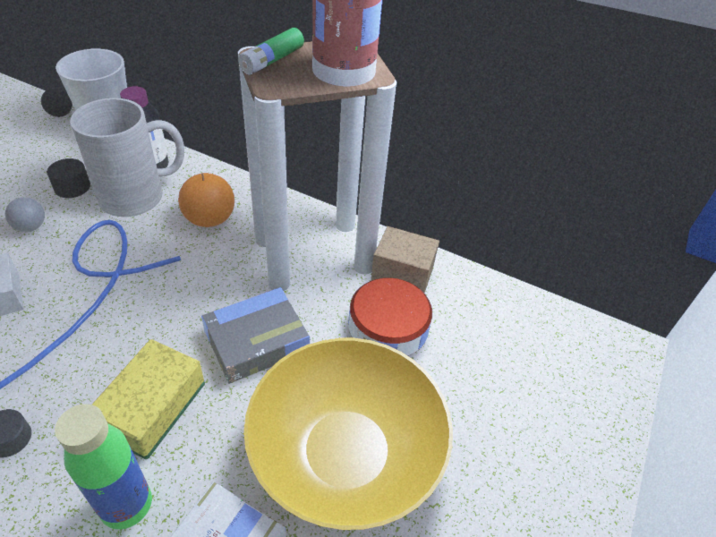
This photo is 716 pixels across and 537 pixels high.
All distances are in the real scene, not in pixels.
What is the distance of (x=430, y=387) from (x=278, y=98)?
10.98 inches

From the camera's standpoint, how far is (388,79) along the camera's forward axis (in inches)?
20.15

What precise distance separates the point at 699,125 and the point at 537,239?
97.2cm

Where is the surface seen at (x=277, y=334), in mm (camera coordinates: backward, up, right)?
(-577, -64, -79)

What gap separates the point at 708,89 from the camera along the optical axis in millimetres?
2340

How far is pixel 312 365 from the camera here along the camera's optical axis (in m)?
0.548

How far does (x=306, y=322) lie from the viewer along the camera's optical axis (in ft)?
2.042

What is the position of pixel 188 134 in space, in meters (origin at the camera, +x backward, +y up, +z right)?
(-1.928, 0.436, -0.553)

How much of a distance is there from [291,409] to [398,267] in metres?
0.191

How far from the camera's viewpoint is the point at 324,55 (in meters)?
0.485

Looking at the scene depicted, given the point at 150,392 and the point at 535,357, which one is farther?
the point at 535,357

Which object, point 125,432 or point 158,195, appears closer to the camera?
point 125,432

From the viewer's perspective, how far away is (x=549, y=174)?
190.2 cm

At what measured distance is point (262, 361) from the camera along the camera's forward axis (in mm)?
568

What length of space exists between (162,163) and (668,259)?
4.736 feet

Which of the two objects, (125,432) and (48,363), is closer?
(125,432)

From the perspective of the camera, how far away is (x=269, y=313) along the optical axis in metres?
0.594

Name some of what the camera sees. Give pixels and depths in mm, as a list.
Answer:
- cylinder (68, 178): 711 mm
- bottle (103, 466): 402 mm
- sponge (150, 396): 510 mm
- mug (122, 155): 653 mm
